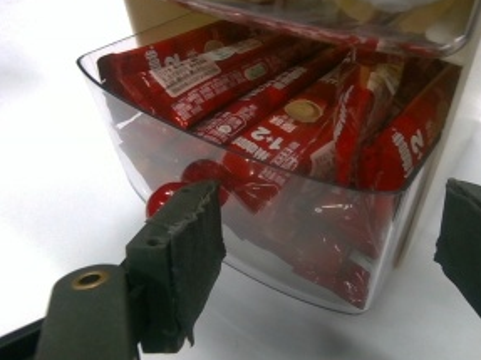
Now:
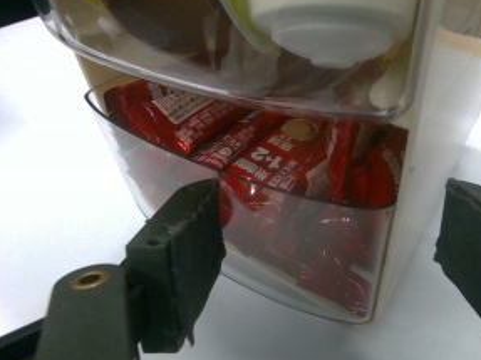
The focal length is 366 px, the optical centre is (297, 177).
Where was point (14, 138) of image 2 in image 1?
[34, 94]
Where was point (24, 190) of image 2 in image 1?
[48, 142]
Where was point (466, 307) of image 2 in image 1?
hidden
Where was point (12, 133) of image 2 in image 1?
[32, 89]
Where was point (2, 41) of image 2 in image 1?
[14, 0]
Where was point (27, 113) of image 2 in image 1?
[46, 71]
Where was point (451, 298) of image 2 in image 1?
hidden
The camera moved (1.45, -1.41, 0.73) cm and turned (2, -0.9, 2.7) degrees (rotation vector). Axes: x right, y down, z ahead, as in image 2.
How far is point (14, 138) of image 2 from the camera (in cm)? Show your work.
In image 1: (34, 94)
Lens distortion: small
With the camera's turn undone = (34, 94) rotated by (-2, 0.9, -2.7) degrees = (41, 120)
Shift in x = 41 − 14 = 27 px
Pixels from centre = 41 − 297 = -256 px
Depth = (focal length × move right − pixels from centre × move ahead) ÷ shift = (366 × 1.45 − (-256) × 0.73) ÷ 27 = (530.7 − (-186.88)) ÷ 27 = 717.58 ÷ 27 = 26.6 cm
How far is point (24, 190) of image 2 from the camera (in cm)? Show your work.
In image 1: (48, 142)
Lens distortion: small
With the camera's turn undone = (48, 142) rotated by (-2, 0.9, -2.7) degrees = (56, 167)
Shift in x = 56 − 24 = 32 px
Pixels from centre = 56 − 297 = -241 px
Depth = (focal length × move right − pixels from centre × move ahead) ÷ shift = (366 × 1.45 − (-241) × 0.73) ÷ 32 = (530.7 − (-175.93)) ÷ 32 = 706.63 ÷ 32 = 22.1 cm
